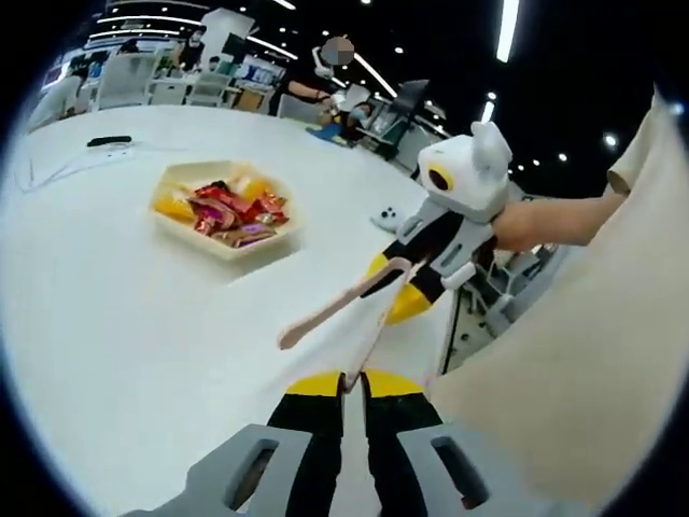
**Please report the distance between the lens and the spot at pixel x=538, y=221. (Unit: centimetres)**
17.5 centimetres

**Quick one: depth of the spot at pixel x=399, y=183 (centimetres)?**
110.3 centimetres

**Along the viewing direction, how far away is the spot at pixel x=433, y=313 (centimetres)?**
34.0 centimetres

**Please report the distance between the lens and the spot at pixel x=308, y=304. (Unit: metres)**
0.231 metres

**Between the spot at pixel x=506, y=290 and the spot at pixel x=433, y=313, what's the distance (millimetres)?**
2178 millimetres

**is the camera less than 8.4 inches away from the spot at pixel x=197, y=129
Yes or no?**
no

